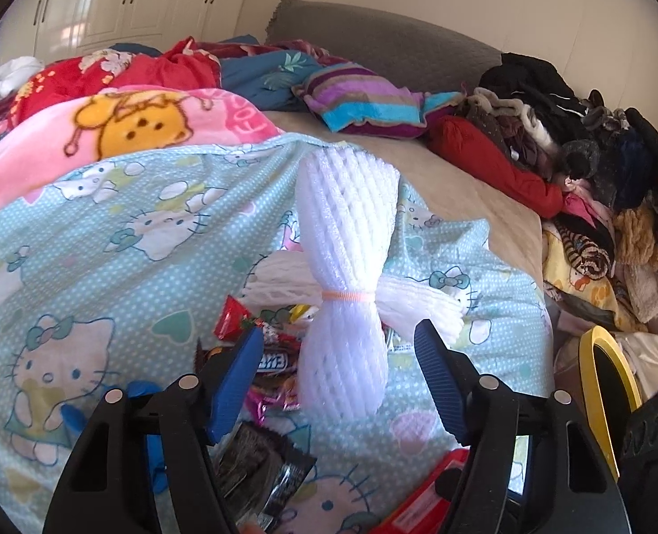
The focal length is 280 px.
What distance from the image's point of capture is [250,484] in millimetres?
93

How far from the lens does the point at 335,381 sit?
125mm

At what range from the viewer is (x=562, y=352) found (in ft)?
0.869

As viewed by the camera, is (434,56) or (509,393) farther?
(434,56)

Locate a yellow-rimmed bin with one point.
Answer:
(604, 388)

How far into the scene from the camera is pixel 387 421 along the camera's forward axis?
0.519 ft

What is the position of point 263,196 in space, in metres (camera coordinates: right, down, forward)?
(-0.069, -0.074, 0.278)

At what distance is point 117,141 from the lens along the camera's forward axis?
0.269m

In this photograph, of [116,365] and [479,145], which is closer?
[116,365]

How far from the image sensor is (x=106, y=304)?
5.97 inches

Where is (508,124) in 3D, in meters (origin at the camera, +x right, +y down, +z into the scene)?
(0.588, -0.469, 0.674)

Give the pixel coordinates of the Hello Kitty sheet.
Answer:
[112, 227]

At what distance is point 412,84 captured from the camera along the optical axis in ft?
3.932

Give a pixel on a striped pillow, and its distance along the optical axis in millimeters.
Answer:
(363, 102), 570 millimeters

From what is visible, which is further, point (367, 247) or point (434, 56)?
point (434, 56)

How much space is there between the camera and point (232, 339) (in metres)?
0.154

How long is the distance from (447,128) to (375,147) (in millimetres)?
280

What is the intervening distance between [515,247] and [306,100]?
0.567 meters

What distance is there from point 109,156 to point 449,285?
46.7 centimetres

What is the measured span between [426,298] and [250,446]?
12.8cm
